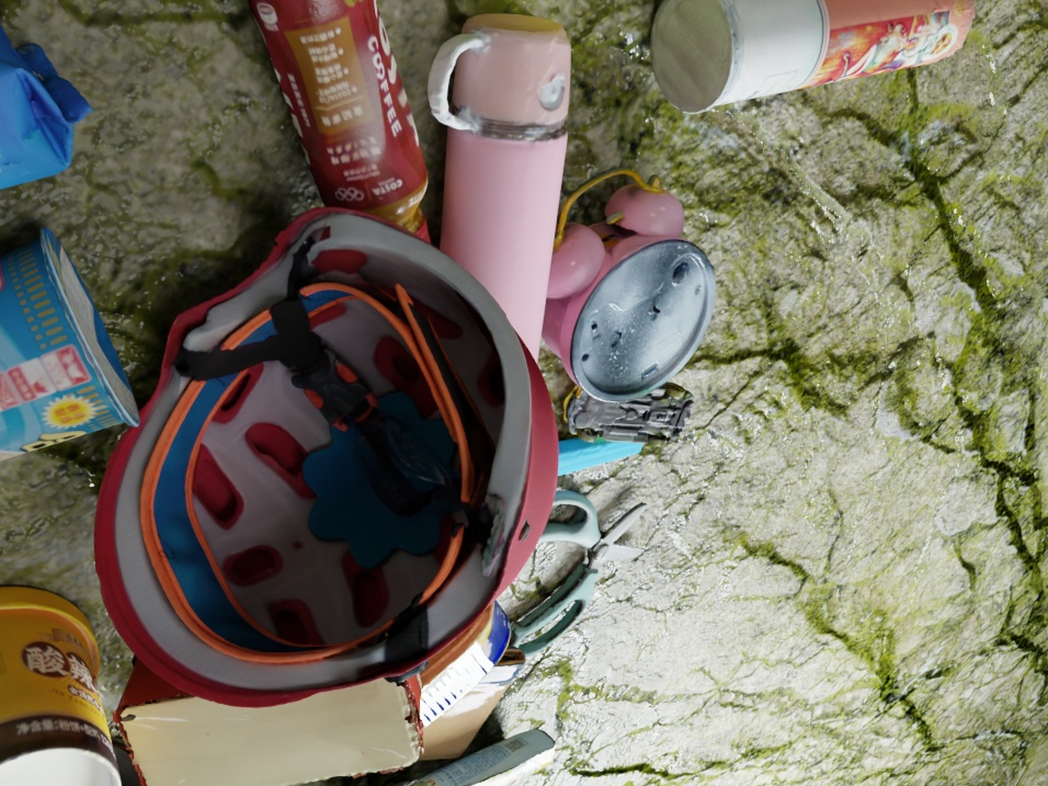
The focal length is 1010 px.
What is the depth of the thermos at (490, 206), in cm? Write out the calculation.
Edge pixels: (536, 17), (536, 358)
Actual size across the line of sight ≈ 19.0 cm
Size in the image = 358 − 17 = 341 px
Distance = focal length × actual size / size in the image = 1010 × 19.0 / 341 = 56.3 cm
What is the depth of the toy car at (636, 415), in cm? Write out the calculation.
Edge pixels: (564, 419), (690, 410)
Actual size across the line of sight ≈ 9.3 cm
Size in the image = √((690 − 564)² + (419 − 410)²) = 126 px
Distance = focal length × actual size / size in the image = 1010 × 9.3 / 126 = 74.5 cm
